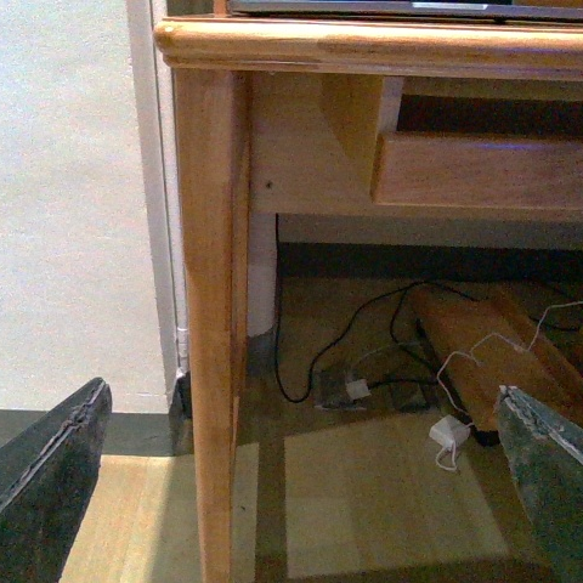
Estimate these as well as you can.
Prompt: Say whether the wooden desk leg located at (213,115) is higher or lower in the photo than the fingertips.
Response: higher

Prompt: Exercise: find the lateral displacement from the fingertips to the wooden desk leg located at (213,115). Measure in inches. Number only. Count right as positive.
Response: -1.5

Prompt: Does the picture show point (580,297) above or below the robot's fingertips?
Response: above

